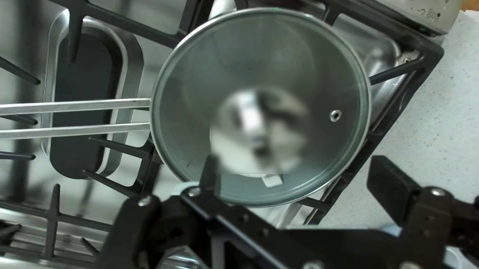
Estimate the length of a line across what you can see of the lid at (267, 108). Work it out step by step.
Real span ≈ 16.8 cm
Edges: (167, 59), (356, 152)
Span in pixels = √((356 - 167)² + (152 - 59)²) = 211 px
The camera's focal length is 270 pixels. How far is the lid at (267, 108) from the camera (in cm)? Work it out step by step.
Distance from the camera = focal length × real span / span in pixels = 270 × 16.8 / 211 = 21.5 cm
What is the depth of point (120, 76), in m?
0.352
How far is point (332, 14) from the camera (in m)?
0.286
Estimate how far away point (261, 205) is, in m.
0.265
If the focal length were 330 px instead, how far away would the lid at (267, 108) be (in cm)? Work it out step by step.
Distance from the camera = focal length × real span / span in pixels = 330 × 16.8 / 211 = 26.3 cm
